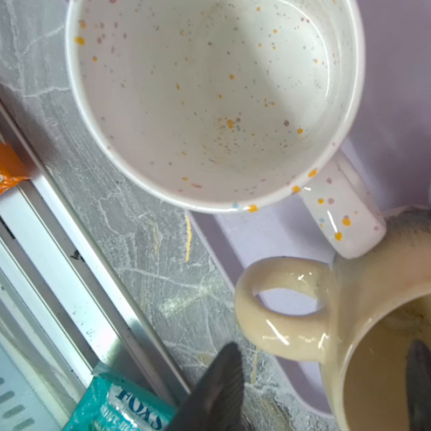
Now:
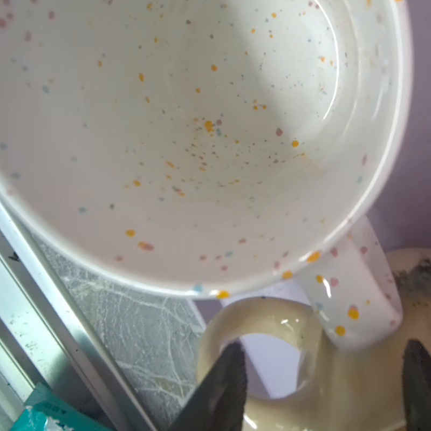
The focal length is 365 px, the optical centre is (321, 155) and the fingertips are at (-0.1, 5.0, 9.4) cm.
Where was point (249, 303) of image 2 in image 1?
[272, 262]
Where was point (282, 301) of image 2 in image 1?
[299, 259]
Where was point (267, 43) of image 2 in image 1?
[271, 53]
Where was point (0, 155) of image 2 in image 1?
[102, 124]
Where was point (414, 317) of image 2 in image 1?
[399, 239]
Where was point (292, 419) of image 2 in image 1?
[313, 329]
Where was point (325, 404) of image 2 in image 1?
[335, 309]
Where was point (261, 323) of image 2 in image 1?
[282, 279]
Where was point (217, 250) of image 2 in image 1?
[245, 186]
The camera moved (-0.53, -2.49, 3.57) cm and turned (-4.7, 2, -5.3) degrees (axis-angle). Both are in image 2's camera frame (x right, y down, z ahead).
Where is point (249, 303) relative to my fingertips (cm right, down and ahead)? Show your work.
Same point in image 1: (272, 262)
Lens distortion: small
Without the rotation = (272, 262) rotated by (4.7, -2, 5.3) degrees = (252, 225)
Shift in y = 225 - 303 = -78 px
Pixels from centre = 225 - 155 = 70 px
Depth = (focal length * move down - pixels from centre * move ahead) / shift = (365 * (-2.49) - 70 * 3.57) / (-78) = (-908.85 - 249.9) / (-78) = -1158.75 / (-78) = 14.9 cm
Right of the camera ≈ -3.0 cm
Down from the camera ≈ 5.7 cm
Offset = (right, down, depth) - fingertips = (-3.0, 5.7, 14.9) - (-0.1, 5.0, 9.4) = (-2.9, 0.7, 5.5) cm
Between the fingers? no
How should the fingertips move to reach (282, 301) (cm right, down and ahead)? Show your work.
Same point in image 1: (299, 259)
Lens distortion: small
Without the rotation = (299, 259) rotated by (4.7, -2, 5.3) degrees = (279, 225)
Shift in y = 225 - 301 = -76 px
Pixels from centre = 225 - 155 = 70 px
Depth = (focal length * move down - pixels from centre * move ahead) / shift = (365 * (-2.49) - 70 * 3.57) / (-76) = (-908.85 - 249.9) / (-76) = -1158.75 / (-76) = 15.2 cm
Right of the camera ≈ -1.6 cm
Down from the camera ≈ 5.8 cm
Offset = (right, down, depth) - fingertips = (-1.6, 5.8, 15.2) - (-0.1, 5.0, 9.4) = (-1.5, 0.8, 5.8) cm
Between the fingers? no
